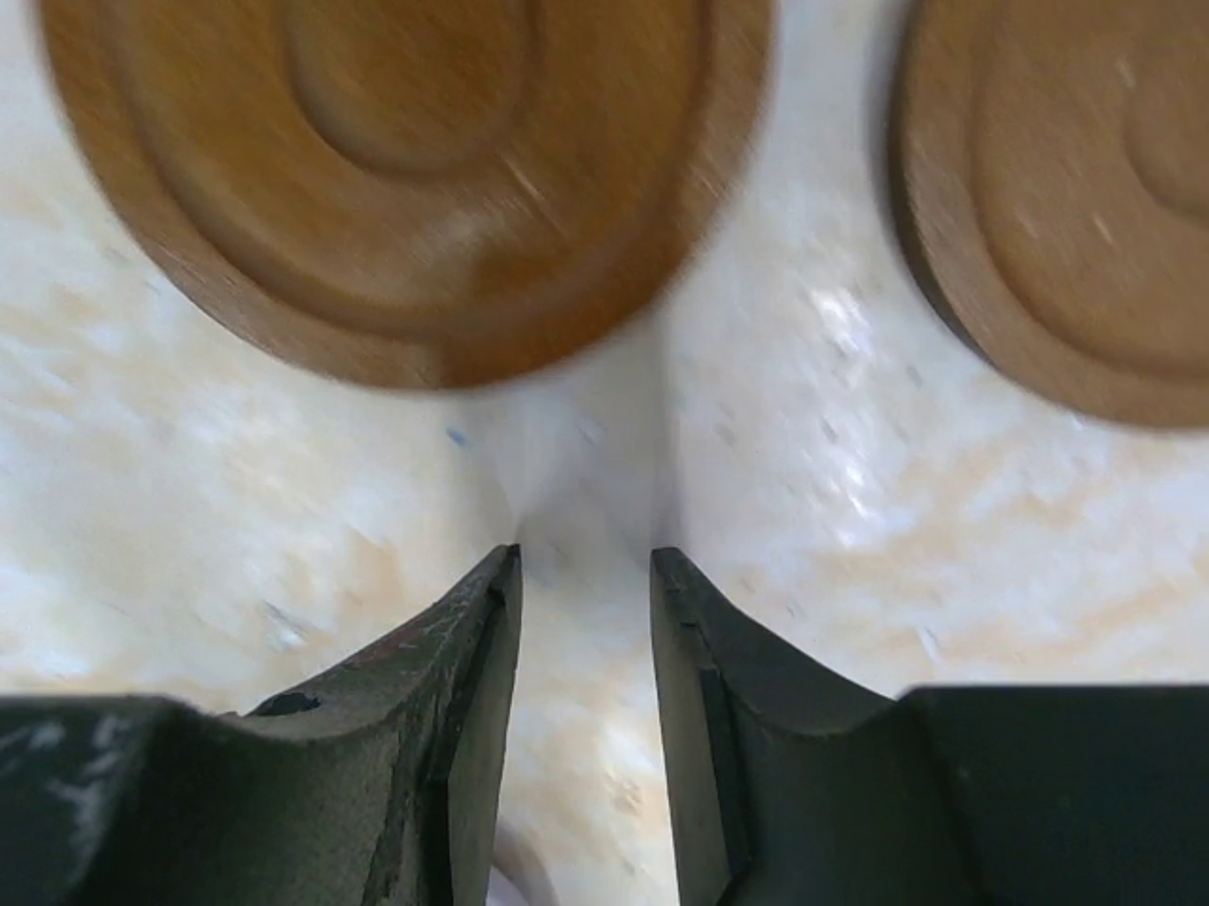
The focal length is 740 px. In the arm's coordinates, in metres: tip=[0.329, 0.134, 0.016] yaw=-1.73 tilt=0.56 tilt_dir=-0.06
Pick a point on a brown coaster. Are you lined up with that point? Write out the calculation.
Brown coaster: pixel (1051, 131)
Where the gripper would land: (586, 555)
Gap right in the image ≈ 0.071 m
Gap up in the image ≈ 0.079 m
Image right, in the arm's axes = (cos(yaw), sin(yaw)) = (cos(-1.73), sin(-1.73)) = (-0.159, -0.987)
Image up, in the arm's axes = (-sin(yaw), cos(yaw)) = (0.987, -0.159)
Move = gap right · image right + gap up · image up = 0.071 · (-0.159, -0.987) + 0.079 · (0.987, -0.159) = (0.067, -0.083) m
Goal = tip + move = (0.329, 0.134) + (0.067, -0.083) = (0.396, 0.051) m
Length of the move = √(0.067² + (-0.083)²) = 0.107 m
Lined up (within 0.02 m)? 0.107 ≥ 0.02, so no
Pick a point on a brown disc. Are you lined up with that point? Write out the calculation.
Brown disc: pixel (412, 193)
Where the gripper would land: (586, 555)
Gap right in the image ≈ -0.027 m
Gap up in the image ≈ 0.069 m
Image right, in the arm's axes = (cos(yaw), sin(yaw)) = (cos(-1.73), sin(-1.73)) = (-0.159, -0.987)
Image up, in the arm's axes = (-sin(yaw), cos(yaw)) = (0.987, -0.159)
Move = gap right · image right + gap up · image up = -0.027 · (-0.159, -0.987) + 0.069 · (0.987, -0.159) = (0.072, 0.016) m
Goal = tip + move = (0.329, 0.134) + (0.072, 0.016) = (0.401, 0.150) m
Length of the move = √(0.072² + 0.016²) = 0.074 m
Lined up (within 0.02 m)? 0.074 ≥ 0.02, so no
